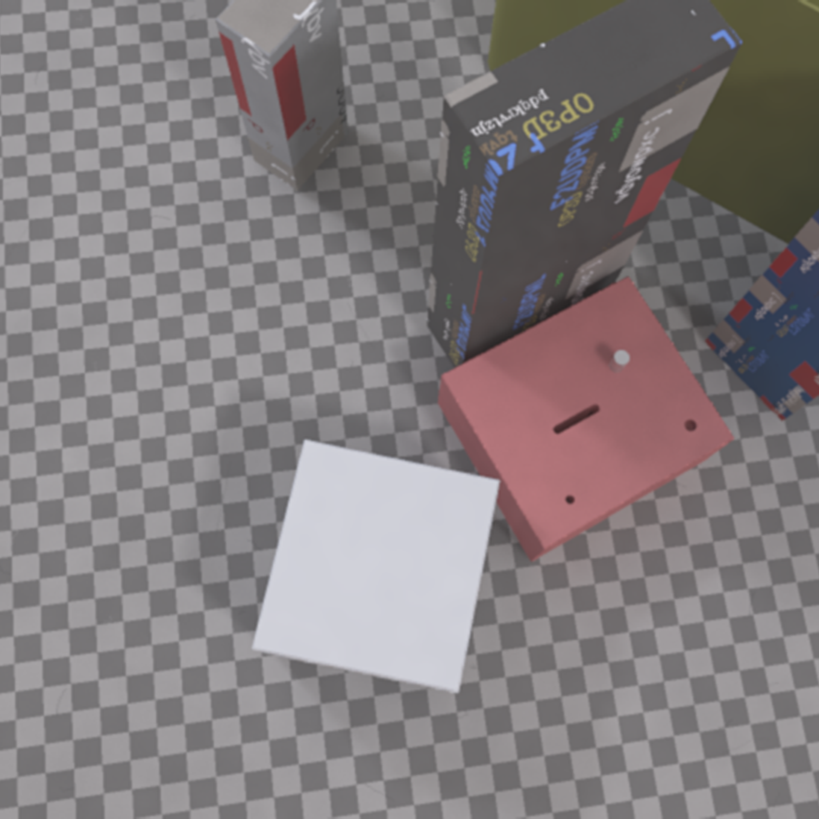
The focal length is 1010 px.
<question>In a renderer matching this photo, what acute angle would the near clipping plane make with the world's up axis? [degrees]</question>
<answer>74</answer>
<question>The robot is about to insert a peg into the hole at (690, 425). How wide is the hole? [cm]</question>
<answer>0.5</answer>
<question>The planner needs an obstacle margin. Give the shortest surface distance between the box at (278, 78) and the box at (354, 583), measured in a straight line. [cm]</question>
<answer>14.5</answer>
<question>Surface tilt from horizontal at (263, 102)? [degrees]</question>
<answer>90</answer>
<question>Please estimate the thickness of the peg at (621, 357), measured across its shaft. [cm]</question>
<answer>0.6</answer>
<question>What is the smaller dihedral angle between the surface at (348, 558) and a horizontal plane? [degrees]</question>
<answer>0</answer>
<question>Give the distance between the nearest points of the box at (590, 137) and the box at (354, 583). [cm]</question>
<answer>6.0</answer>
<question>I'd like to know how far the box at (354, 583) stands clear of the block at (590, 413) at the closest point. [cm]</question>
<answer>0.6</answer>
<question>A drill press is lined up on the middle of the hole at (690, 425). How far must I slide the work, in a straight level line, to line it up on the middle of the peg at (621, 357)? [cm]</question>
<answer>4.1</answer>
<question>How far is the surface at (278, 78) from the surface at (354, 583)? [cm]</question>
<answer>20.6</answer>
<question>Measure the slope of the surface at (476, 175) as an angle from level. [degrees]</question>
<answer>90</answer>
